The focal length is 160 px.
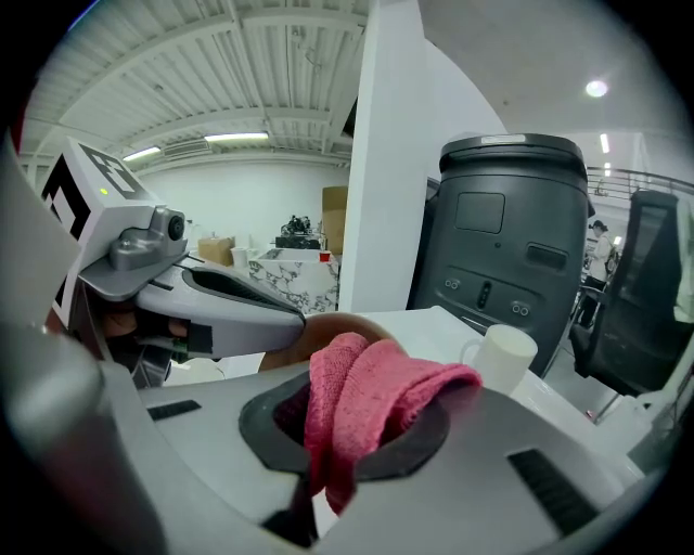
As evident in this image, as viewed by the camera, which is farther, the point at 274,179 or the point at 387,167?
the point at 274,179

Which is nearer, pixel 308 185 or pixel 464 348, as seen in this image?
pixel 464 348

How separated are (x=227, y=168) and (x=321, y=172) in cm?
234.2

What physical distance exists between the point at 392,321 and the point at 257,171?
4476 mm

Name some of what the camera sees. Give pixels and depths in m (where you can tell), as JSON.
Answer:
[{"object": "white pillar", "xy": [385, 163], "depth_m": 0.465}, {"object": "white cup", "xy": [500, 355]}, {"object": "bowl", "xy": [324, 332], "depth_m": 0.132}, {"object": "dark grey bin", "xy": [522, 239]}]

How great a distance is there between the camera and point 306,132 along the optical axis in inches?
104.60

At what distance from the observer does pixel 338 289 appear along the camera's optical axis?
2.938 feet

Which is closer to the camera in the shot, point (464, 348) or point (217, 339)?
point (217, 339)

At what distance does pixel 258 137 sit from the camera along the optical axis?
7.625 ft

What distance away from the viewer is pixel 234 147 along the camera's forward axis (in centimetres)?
284.3

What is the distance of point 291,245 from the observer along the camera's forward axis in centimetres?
159.4

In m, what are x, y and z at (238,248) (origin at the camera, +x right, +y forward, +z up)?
(-2.501, 3.232, 0.640)

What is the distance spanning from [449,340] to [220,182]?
490.8 cm

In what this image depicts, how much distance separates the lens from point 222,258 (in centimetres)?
303.3

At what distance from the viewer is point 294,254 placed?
1.217m

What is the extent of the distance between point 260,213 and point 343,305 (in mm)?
3832

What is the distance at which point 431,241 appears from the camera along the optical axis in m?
0.612

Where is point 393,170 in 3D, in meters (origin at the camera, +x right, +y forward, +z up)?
(0.144, 0.478, 0.354)
